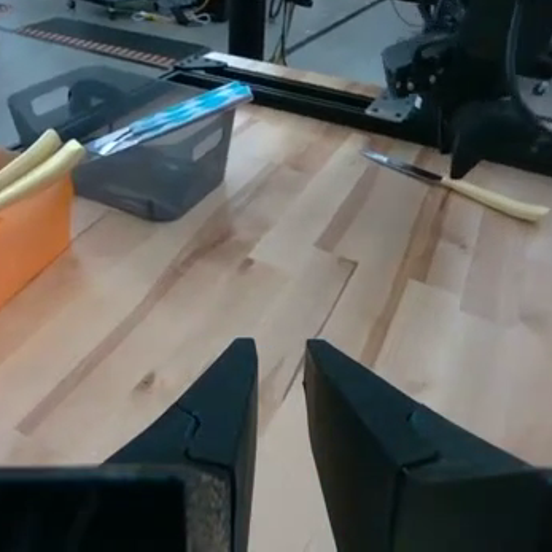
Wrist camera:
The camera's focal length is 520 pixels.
- Estimate the distance between the camera and the handle at pixel [45, 147].
- 41cm
- Relative to the hand, does the handle at pixel [45, 147] fall on the left or right?
- left
